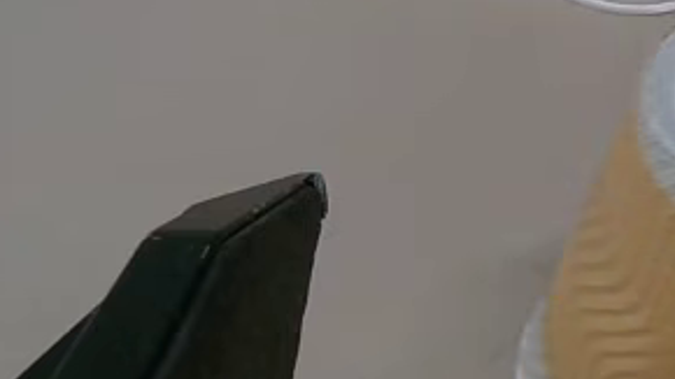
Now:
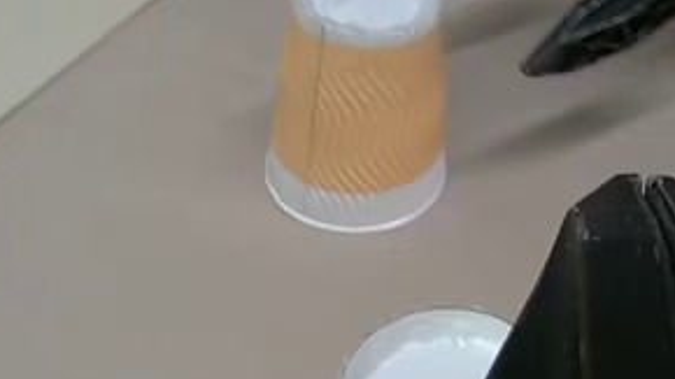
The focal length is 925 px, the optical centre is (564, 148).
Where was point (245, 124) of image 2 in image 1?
out of view
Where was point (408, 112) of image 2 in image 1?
out of view
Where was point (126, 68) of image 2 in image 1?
out of view
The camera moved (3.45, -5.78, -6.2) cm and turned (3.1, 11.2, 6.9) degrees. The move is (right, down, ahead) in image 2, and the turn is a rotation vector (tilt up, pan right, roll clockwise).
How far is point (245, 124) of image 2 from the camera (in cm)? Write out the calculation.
Match in image 1: out of view, so can't triangulate
Depth ≈ 38.1 cm
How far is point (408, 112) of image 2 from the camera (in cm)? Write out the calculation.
Match in image 1: out of view, so can't triangulate
Depth ≈ 32.9 cm
